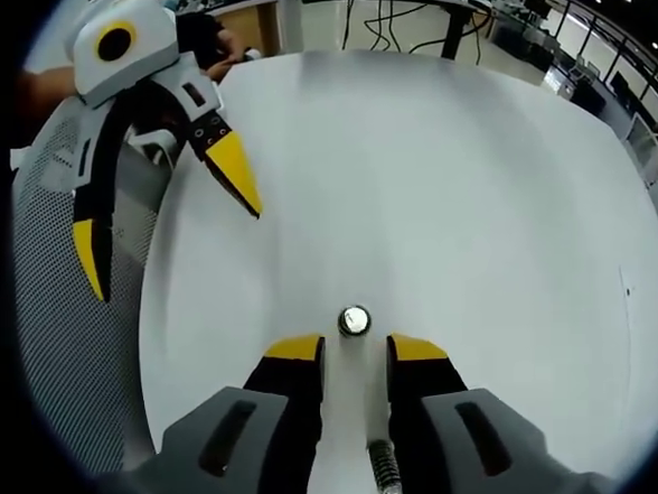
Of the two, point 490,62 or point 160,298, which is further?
point 490,62

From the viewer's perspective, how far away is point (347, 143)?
0.213 m

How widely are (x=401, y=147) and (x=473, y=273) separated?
0.136 metres

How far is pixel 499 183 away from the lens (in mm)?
187

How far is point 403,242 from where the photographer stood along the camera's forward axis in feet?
0.556

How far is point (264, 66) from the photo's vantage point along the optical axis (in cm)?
30.7

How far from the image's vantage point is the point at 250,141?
0.224 m

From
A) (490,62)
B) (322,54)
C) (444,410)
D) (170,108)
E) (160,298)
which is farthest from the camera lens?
(490,62)

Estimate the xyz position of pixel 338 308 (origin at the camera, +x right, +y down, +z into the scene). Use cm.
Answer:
(0.6, 4.1, 15.4)

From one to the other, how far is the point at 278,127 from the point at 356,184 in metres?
0.117

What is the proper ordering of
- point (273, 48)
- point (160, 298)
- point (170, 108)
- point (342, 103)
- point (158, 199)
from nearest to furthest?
1. point (170, 108)
2. point (160, 298)
3. point (158, 199)
4. point (342, 103)
5. point (273, 48)

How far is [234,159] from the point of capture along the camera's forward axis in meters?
0.113

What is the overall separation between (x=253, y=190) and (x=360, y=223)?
0.291ft

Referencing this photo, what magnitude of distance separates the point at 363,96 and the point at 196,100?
0.208 metres

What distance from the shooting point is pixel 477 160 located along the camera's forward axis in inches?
7.84

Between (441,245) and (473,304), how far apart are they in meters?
0.052

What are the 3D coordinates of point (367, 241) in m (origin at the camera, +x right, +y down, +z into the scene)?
(0.028, -0.004, 0.172)

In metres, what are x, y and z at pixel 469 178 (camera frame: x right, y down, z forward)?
(0.133, -0.064, 0.190)

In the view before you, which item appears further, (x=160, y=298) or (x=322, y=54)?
(x=322, y=54)

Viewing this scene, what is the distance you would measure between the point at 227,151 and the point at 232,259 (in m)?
0.088

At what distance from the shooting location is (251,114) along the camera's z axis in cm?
24.6

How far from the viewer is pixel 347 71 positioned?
279 millimetres

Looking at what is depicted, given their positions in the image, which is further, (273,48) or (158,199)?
(273,48)
